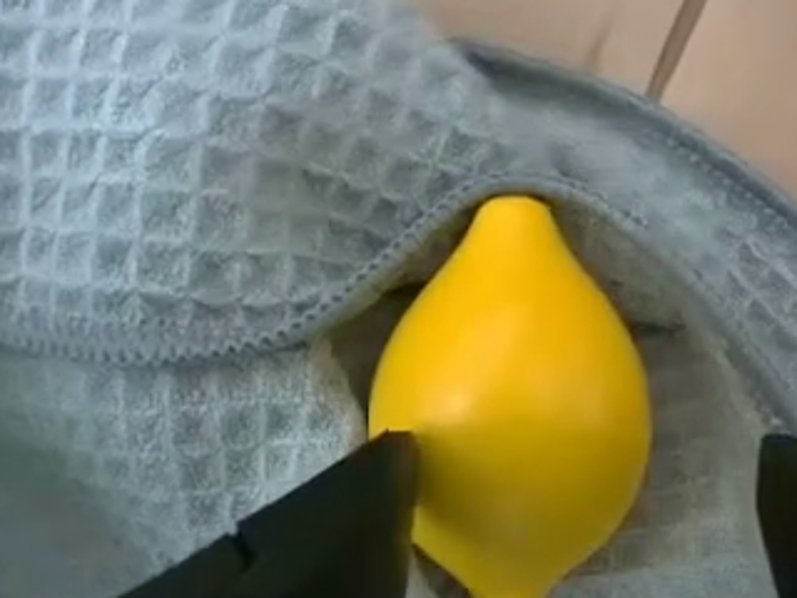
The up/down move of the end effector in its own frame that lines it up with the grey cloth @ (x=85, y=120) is 4.4 cm up.
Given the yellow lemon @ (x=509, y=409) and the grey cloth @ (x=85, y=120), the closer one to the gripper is the yellow lemon.
